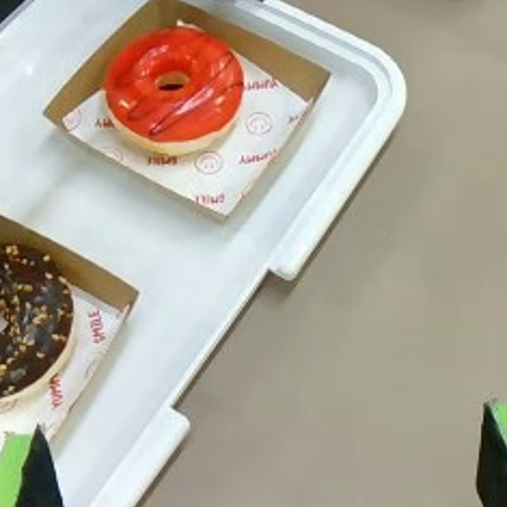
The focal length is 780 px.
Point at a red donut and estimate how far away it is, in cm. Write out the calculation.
Pixel: (173, 85)
Edges: (104, 90), (242, 90)
Apparent size = 242 - 104 = 138 px
Physical size ≈ 8.9 cm
Depth = focal length · physical size / apparent size = 780 · 8.9 / 138 = 50.3 cm
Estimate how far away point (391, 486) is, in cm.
40.7
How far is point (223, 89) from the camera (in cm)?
49.3
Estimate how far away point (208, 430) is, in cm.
42.1
